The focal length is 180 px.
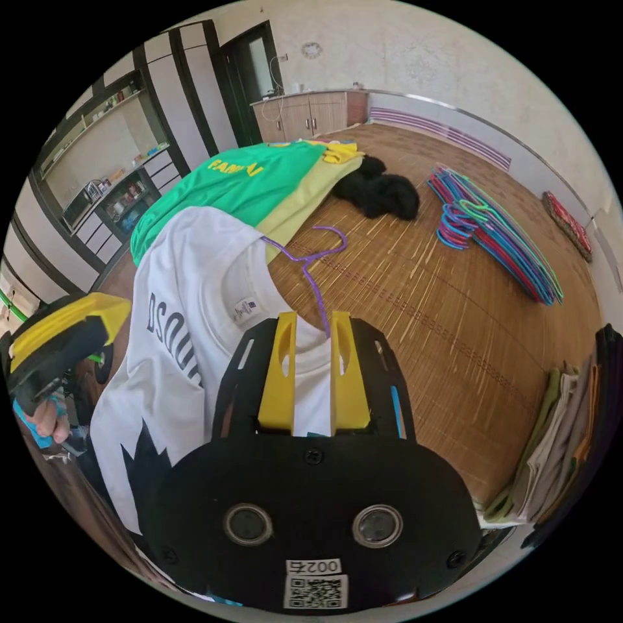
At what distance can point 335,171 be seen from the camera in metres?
0.393

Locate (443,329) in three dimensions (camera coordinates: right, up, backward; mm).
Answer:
(224, -28, -266)

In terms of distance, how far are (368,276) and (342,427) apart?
306mm

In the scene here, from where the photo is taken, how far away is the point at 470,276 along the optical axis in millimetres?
310

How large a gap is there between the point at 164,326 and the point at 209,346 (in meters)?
0.102

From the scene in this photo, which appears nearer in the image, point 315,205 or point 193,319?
point 193,319

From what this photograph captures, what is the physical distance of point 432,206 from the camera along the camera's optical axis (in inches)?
17.01

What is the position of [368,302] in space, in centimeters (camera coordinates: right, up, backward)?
(9.4, 2.0, -30.2)

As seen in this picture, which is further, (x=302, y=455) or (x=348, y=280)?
(x=348, y=280)

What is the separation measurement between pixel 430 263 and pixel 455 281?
6.7 centimetres

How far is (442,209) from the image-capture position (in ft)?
1.383

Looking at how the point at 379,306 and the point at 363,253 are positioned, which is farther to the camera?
the point at 363,253

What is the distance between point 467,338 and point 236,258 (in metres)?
0.435

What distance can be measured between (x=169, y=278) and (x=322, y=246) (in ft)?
0.999

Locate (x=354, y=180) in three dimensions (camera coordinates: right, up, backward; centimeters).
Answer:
(10.6, 35.0, -39.9)

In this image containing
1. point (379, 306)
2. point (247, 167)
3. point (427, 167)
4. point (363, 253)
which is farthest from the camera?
point (427, 167)

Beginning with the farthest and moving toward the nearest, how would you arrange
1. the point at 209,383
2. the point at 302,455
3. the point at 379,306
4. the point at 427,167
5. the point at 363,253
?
the point at 427,167
the point at 363,253
the point at 379,306
the point at 209,383
the point at 302,455

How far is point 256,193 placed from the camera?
346mm

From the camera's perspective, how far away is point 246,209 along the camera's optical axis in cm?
33.9

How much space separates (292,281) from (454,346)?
315mm

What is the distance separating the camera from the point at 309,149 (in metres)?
0.385

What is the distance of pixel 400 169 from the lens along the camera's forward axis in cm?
57.2

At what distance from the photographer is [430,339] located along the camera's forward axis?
263 millimetres
